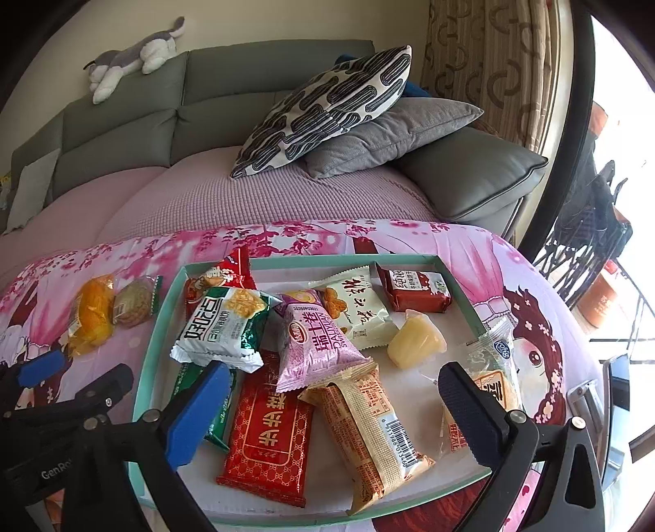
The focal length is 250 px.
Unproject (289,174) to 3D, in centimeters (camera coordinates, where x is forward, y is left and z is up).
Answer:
(45.2, 8.3, 22.2)

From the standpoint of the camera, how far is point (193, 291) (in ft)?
0.667

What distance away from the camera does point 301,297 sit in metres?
0.200

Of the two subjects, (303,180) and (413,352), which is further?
(303,180)

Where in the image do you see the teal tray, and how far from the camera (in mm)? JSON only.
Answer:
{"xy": [171, 305], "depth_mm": 208}

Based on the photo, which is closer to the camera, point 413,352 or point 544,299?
point 413,352

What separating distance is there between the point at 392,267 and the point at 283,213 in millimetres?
201

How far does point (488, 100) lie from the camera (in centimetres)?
53.7

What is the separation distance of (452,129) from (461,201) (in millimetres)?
183

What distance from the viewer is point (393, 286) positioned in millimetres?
239

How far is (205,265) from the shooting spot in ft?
0.785

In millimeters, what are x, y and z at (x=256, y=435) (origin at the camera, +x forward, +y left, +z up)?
(143, 50, -98)

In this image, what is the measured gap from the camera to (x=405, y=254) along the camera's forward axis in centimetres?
27.3

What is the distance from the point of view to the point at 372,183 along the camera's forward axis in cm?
46.3

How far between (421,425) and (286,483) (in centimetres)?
10.7

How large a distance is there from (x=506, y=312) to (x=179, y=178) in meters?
0.693

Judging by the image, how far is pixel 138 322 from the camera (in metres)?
0.206

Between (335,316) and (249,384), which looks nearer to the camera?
(249,384)
